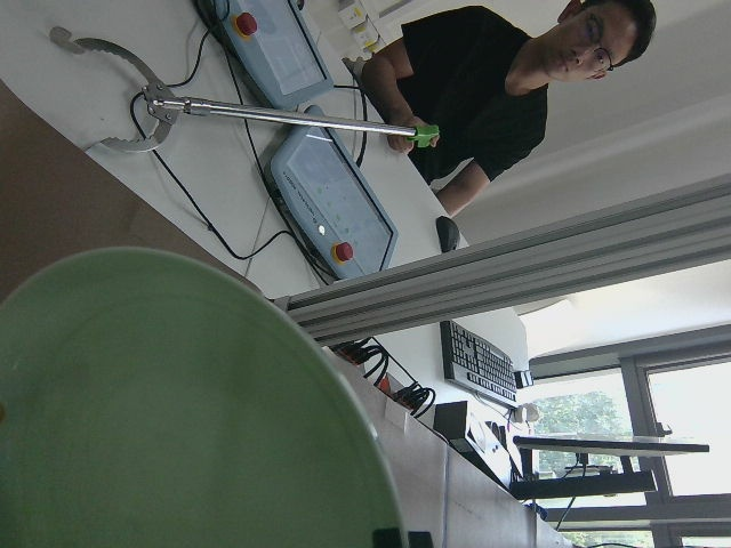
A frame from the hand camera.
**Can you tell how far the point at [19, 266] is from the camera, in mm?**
351 mm.

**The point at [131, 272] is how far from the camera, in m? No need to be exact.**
0.19 m.

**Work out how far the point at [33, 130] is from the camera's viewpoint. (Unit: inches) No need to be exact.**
15 in.

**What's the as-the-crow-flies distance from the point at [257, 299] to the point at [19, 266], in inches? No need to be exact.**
10 in.

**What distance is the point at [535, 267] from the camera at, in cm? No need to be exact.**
41 cm.

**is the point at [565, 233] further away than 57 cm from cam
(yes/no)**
No.

